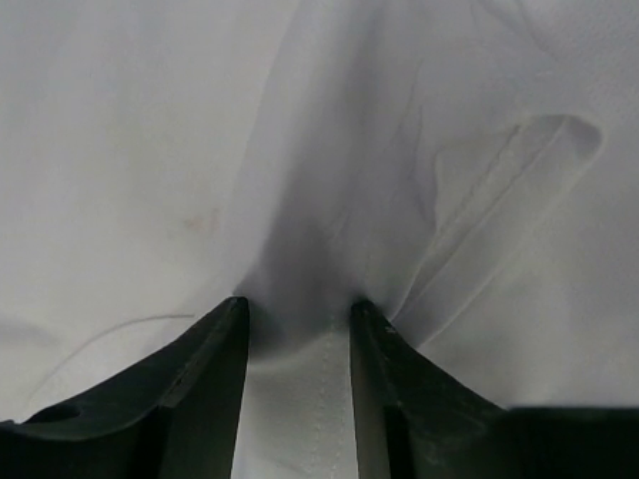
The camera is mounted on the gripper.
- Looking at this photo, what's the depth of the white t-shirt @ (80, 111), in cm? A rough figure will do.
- roughly 15 cm
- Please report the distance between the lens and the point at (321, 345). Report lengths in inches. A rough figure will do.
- roughly 6 in
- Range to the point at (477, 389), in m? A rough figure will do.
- roughly 0.15 m
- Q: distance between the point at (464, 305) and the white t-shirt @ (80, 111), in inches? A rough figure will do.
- roughly 4 in
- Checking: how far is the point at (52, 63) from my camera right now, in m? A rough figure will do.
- roughly 0.14 m
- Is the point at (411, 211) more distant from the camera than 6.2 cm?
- yes
